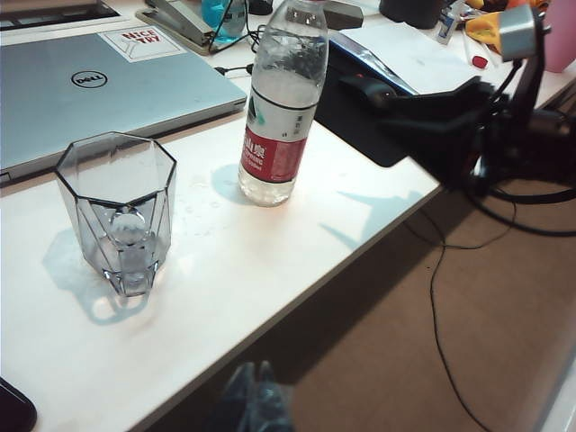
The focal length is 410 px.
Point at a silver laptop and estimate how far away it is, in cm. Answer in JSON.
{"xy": [76, 87], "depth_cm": 48.0}
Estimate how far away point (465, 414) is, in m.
1.17
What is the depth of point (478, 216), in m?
1.81
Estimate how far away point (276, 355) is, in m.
1.16
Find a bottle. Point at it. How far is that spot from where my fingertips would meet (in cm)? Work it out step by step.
Where the fingertips would meet: pixel (255, 380), depth ≈ 9.5 cm
Bottle: pixel (289, 72), depth ≈ 32.5 cm
Ahead = object depth - fingertip depth = 32.5 - 9.5 = 23.0 cm
Right of the fingertips ≈ 0.4 cm
Down from the fingertips ≈ -15.3 cm
Straight-line distance = √(ahead² + right² + down²) = √(23.0² + 0.4² + (-15.3)²) = 27.6 cm
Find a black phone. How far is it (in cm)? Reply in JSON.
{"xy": [16, 409], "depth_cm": 25.8}
